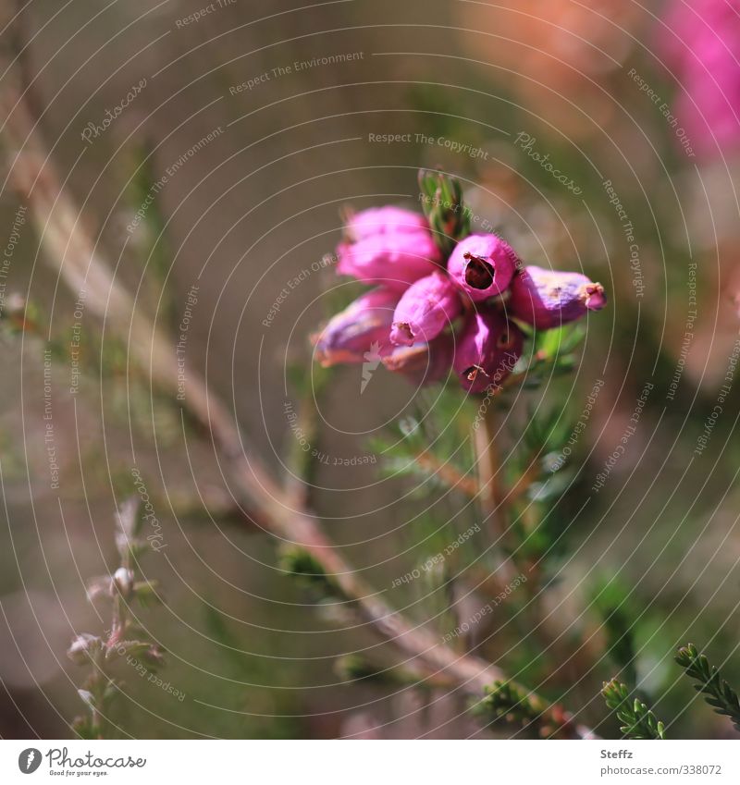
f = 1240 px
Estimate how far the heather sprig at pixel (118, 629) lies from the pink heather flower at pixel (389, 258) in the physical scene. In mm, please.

approx. 38 mm

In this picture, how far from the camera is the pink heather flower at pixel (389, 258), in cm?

approx. 8.1 cm

